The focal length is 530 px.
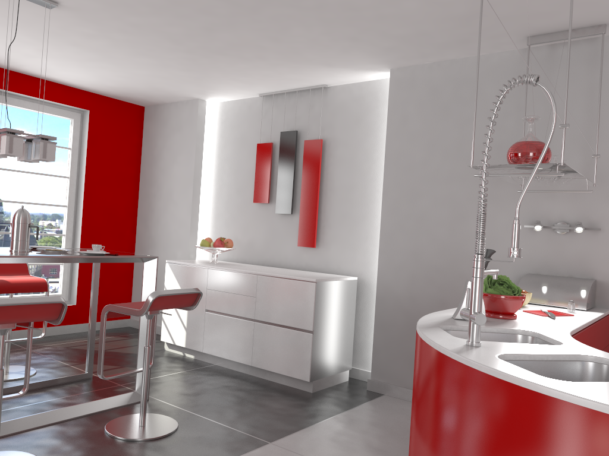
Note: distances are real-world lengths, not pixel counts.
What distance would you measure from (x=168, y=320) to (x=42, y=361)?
1118 millimetres

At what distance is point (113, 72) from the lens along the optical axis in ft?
16.0

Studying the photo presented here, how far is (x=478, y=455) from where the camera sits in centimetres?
151

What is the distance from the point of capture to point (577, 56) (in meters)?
3.43

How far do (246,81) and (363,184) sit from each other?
1468 millimetres

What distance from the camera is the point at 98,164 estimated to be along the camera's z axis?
580cm

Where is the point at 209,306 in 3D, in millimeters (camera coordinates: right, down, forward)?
(-856, 702, 4731)

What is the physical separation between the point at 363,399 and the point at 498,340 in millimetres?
1990

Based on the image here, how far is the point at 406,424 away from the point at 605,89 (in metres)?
2.51

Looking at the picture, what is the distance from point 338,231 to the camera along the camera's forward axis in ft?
15.6

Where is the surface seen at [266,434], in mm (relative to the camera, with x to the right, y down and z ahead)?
(-227, 1247, 3172)

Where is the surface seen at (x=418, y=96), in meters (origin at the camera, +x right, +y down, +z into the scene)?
(0.89, -1.02, 4.10)

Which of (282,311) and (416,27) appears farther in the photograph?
(282,311)

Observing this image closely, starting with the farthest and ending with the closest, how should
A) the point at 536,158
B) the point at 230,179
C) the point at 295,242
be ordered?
the point at 230,179 → the point at 295,242 → the point at 536,158

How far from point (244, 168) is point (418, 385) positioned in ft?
12.7

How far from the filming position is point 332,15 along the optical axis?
3.30 metres

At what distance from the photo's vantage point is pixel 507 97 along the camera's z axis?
12.1 ft

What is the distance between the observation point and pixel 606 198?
3.30 meters

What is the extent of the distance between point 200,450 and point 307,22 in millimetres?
2685

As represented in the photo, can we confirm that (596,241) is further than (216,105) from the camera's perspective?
No

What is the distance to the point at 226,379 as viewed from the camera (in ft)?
14.1

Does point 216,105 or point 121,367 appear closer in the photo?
point 121,367

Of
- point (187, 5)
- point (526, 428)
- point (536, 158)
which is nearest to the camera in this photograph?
point (526, 428)
